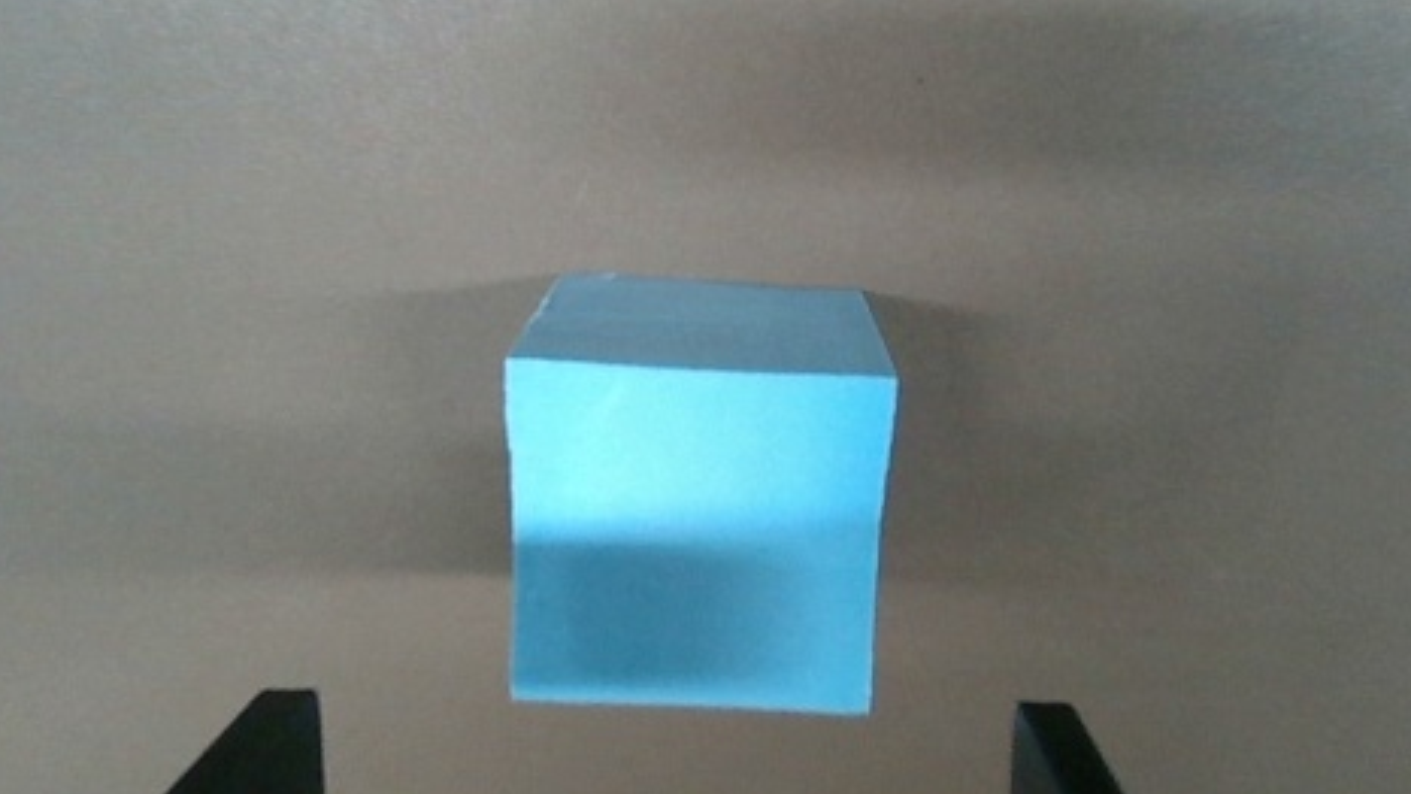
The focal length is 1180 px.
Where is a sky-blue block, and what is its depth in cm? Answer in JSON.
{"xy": [703, 425], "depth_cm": 17.9}
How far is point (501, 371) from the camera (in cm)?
23.6
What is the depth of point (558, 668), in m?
0.185
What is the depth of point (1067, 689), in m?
0.255
